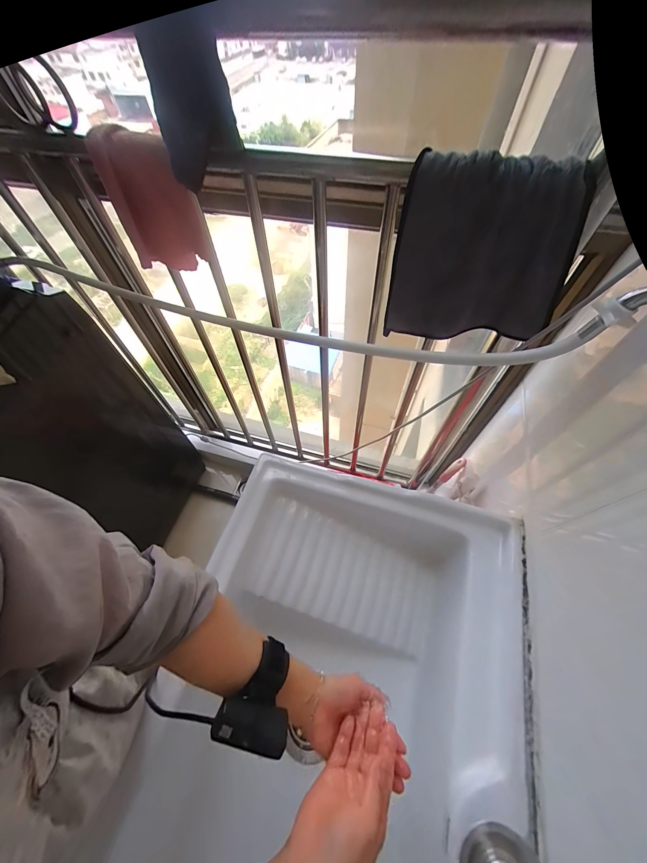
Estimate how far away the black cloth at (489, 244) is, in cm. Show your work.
Opposite edges: (395, 243), (579, 241)
Real size ~ 28.2 cm
Apparent size = sqrt((579 - 395)**2 + (243 - 241)**2) = 184 px
Focal length ~ 300 px
Distance = focal length * real size / apparent size = 300 * 28.2 / 184 = 46.0 cm
